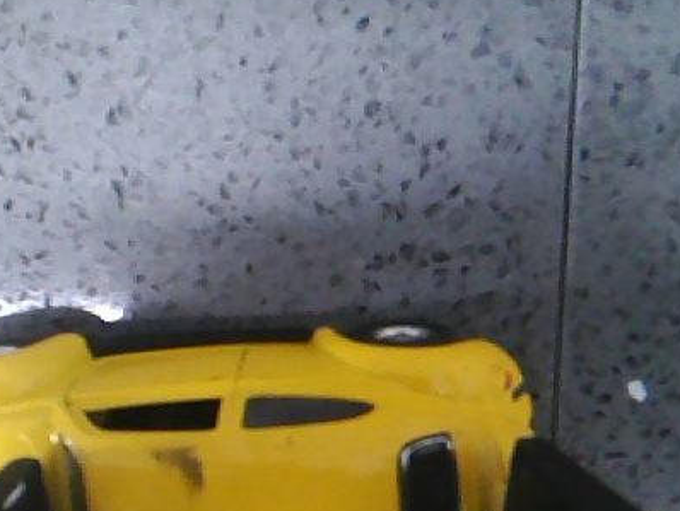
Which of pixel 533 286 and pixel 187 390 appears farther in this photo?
pixel 533 286

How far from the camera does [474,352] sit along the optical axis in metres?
0.13

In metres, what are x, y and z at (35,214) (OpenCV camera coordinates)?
(-0.053, -0.007, 0.143)

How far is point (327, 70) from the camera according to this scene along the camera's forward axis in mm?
142

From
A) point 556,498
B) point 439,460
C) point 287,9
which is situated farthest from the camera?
point 287,9

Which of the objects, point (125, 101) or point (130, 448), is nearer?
point (130, 448)

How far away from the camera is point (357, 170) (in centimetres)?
14.5

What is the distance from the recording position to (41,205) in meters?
0.14

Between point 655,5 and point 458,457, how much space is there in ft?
0.26

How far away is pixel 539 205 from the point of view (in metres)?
0.15

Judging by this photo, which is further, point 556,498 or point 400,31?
point 400,31

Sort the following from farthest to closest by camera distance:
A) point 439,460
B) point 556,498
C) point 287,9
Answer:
point 287,9
point 439,460
point 556,498

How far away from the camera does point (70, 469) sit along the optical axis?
113mm

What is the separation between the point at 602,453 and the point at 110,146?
0.333ft

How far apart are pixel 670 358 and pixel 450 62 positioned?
0.06 m

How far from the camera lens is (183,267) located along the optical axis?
14.6 cm

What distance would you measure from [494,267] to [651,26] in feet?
0.15

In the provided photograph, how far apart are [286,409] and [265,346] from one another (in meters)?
0.02

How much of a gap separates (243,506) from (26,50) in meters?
0.08

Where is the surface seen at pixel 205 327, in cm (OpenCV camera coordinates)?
(-2.4, 1.3, 14.7)

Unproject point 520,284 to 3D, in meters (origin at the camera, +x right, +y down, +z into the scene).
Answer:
(0.031, 0.005, 0.148)

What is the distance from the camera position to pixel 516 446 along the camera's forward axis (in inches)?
4.55

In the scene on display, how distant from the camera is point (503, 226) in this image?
0.481 feet
